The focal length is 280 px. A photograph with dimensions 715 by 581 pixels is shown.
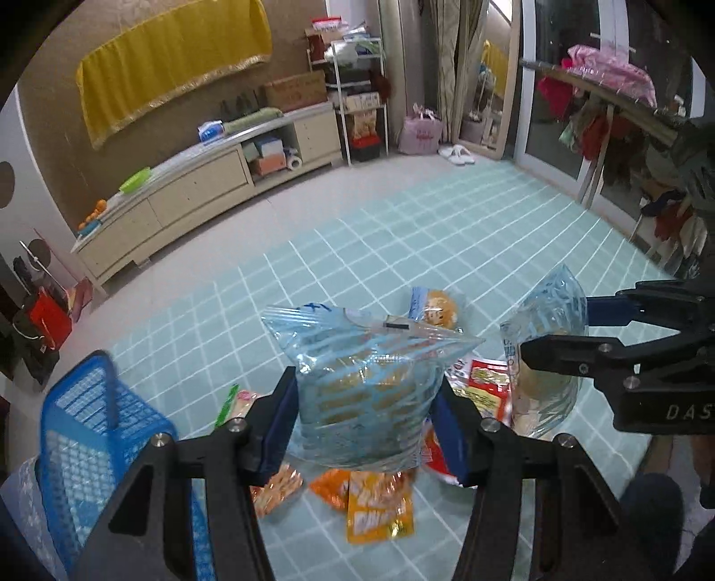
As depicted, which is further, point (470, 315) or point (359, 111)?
point (359, 111)

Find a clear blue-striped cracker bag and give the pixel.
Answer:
[362, 385]

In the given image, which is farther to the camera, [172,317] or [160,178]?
[160,178]

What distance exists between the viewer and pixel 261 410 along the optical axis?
0.080 m

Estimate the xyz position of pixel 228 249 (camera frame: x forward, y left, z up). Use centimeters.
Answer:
(104.6, 55.4, 23.4)

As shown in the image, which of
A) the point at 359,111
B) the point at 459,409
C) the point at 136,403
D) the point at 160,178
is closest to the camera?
the point at 459,409

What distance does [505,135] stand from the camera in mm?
1262

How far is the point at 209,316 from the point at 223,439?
0.294m

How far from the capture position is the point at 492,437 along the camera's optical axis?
0.209 feet

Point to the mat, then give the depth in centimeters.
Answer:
(402,233), 37.3 centimeters

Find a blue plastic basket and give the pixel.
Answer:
(89, 429)

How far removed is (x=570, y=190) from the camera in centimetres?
115.5

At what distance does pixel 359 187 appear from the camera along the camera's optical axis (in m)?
1.213

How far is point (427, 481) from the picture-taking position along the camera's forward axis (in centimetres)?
18.6

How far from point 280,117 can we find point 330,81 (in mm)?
341

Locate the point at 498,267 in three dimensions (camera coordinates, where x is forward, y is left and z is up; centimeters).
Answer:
(31.9, -18.0, 4.7)

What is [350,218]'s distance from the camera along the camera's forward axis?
0.403 meters

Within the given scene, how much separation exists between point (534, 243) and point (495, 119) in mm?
1626

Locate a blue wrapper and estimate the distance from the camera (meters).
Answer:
(436,306), 0.264 meters

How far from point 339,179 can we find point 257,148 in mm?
455

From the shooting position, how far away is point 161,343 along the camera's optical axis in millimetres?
296
